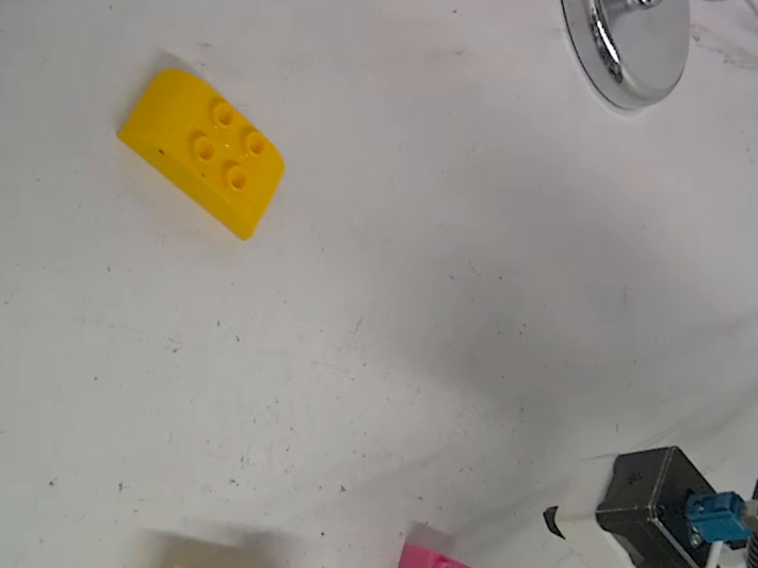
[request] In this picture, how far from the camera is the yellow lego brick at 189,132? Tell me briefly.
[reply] Approximately 27.0 centimeters.
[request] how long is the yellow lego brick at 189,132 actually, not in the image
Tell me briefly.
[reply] Estimated 6.1 centimeters.
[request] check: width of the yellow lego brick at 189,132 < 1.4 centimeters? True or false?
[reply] false
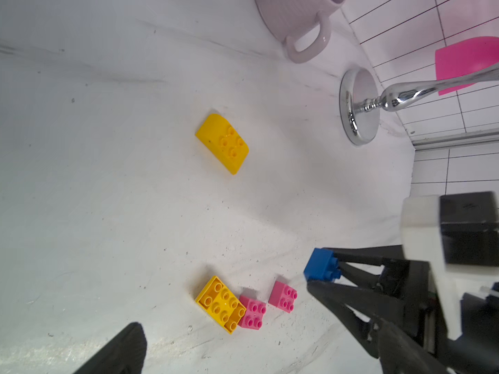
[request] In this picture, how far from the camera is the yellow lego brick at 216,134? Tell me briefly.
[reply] Approximately 25.6 centimeters.
